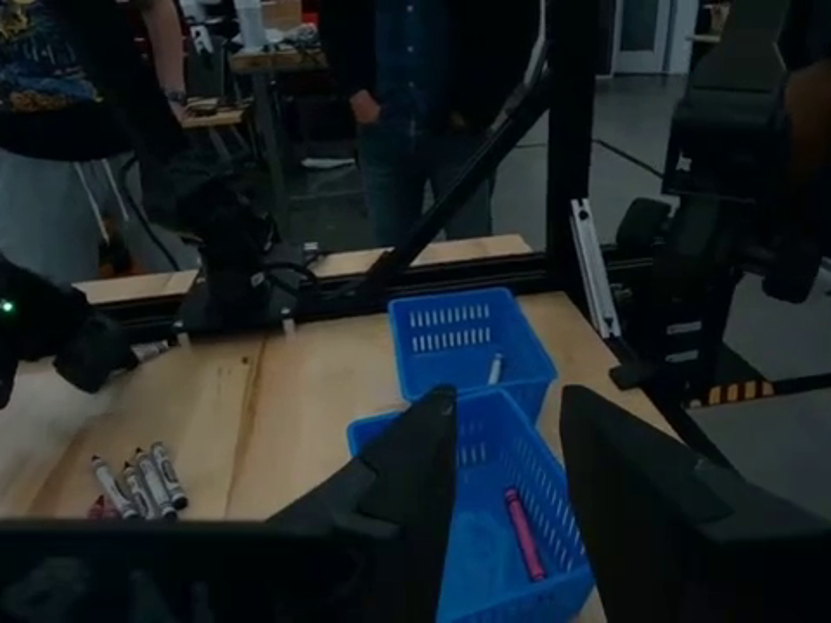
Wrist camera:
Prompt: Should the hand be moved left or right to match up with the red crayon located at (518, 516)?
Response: right

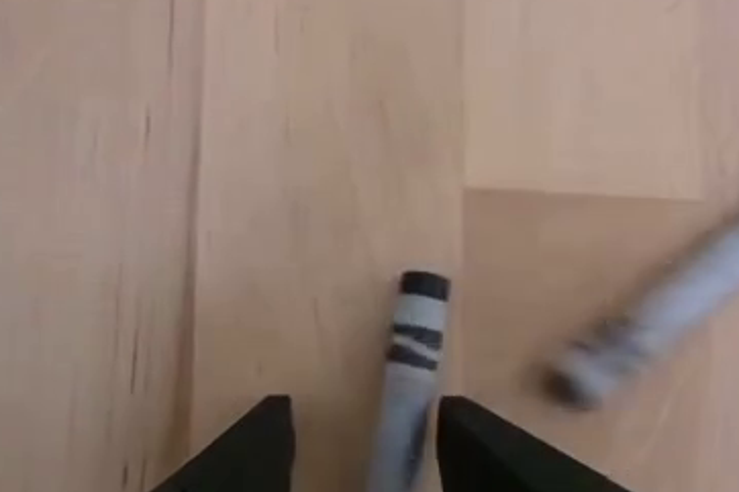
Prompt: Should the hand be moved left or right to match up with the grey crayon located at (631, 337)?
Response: right

